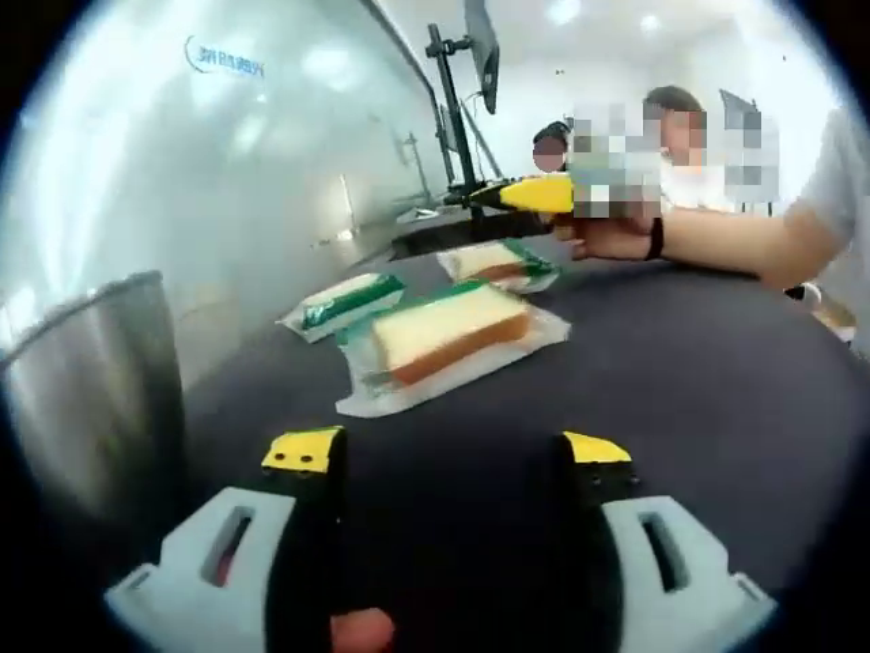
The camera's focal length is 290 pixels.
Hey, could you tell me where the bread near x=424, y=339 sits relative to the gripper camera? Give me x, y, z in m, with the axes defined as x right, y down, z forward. (-0.012, 0.015, 0.177)
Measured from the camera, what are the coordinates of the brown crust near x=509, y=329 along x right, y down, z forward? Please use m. (0.042, 0.010, 0.182)
